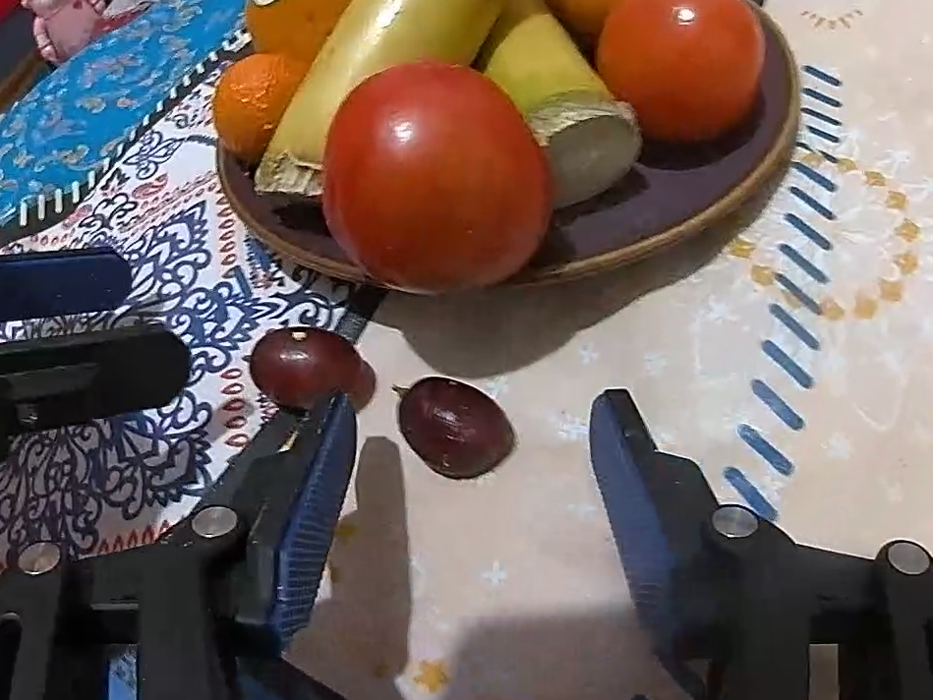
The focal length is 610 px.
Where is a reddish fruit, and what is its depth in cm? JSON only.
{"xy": [434, 169], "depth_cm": 10.4}
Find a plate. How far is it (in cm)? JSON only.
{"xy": [673, 191], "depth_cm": 14.7}
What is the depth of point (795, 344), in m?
0.12
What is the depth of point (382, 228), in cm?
10.8
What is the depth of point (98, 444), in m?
0.14
